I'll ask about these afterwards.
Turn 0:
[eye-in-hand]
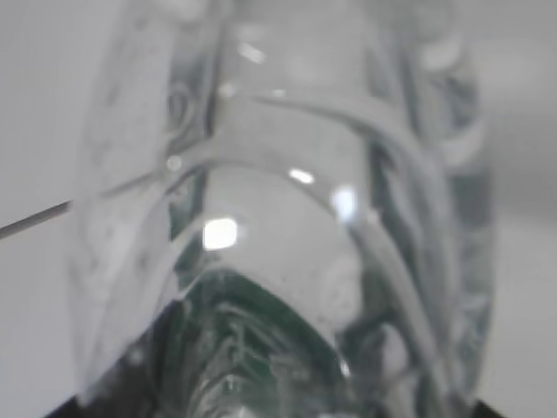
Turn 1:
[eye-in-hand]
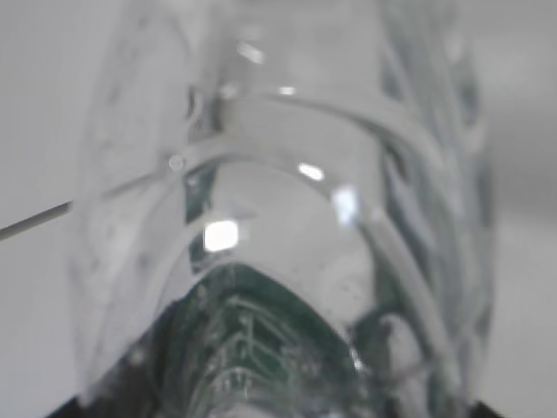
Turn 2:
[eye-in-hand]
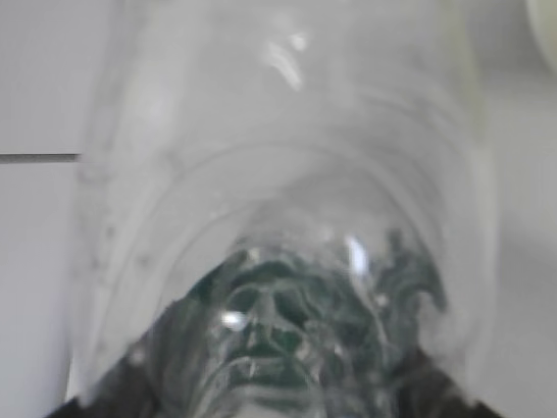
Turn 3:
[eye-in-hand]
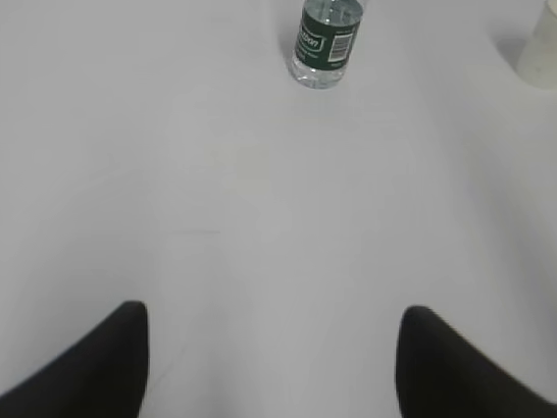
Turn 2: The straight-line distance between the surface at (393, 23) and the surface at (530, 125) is 9.3 centimetres.
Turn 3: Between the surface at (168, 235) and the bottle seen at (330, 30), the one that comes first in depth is the surface at (168, 235).
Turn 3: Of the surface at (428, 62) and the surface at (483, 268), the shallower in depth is the surface at (483, 268).
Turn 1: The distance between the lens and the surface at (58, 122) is 35.4 centimetres.
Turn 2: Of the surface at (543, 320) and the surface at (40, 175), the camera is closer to the surface at (543, 320).
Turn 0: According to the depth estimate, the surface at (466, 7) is 24.6 centimetres from the camera.
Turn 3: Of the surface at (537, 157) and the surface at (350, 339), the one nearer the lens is the surface at (350, 339).
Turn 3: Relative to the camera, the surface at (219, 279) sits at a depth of 38.0 centimetres.
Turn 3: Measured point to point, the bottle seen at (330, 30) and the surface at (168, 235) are 24.4 centimetres apart.
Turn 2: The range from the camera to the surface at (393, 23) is 27.2 centimetres.
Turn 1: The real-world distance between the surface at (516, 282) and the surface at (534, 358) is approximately 5.0 centimetres.
